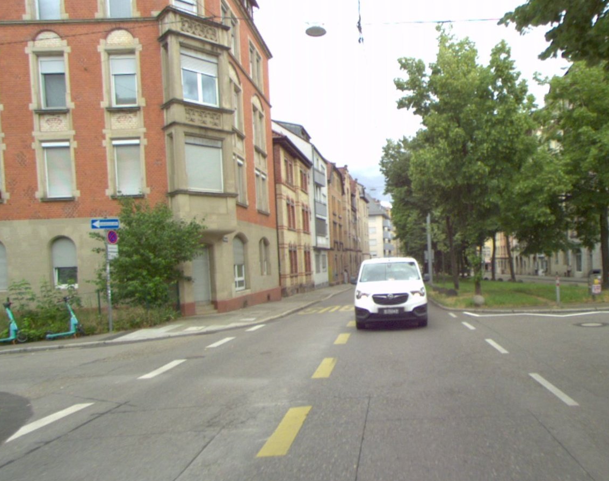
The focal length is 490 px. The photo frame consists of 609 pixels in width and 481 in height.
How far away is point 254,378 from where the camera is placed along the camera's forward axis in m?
7.89

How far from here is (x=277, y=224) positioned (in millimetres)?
28894

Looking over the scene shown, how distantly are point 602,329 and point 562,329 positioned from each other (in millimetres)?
700

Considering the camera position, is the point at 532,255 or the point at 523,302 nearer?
the point at 523,302

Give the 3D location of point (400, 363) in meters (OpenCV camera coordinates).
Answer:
(1.66, 2.09, 8.00)

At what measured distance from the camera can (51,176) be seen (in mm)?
19676

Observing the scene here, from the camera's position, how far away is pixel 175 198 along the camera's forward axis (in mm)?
18485

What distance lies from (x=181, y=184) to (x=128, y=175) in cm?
239

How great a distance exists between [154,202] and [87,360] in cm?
846

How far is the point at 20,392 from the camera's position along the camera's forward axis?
8.99m

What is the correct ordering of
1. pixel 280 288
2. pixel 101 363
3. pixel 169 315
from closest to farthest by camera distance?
pixel 101 363, pixel 169 315, pixel 280 288

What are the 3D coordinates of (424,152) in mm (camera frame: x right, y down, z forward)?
(4069, -2885, 16084)

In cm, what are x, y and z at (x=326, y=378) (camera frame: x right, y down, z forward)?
(38, 212, 740)

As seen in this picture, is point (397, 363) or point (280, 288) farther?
point (280, 288)

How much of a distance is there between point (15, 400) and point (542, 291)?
47.1 feet

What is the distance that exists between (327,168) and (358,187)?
29614 mm

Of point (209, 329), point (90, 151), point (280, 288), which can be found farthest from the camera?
point (280, 288)

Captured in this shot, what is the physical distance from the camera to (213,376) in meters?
8.49

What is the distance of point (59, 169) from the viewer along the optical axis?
64.6 ft

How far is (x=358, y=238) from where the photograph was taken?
7604 centimetres

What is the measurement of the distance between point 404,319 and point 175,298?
10.5 metres

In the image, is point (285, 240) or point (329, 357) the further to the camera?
point (285, 240)

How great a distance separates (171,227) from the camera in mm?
16932
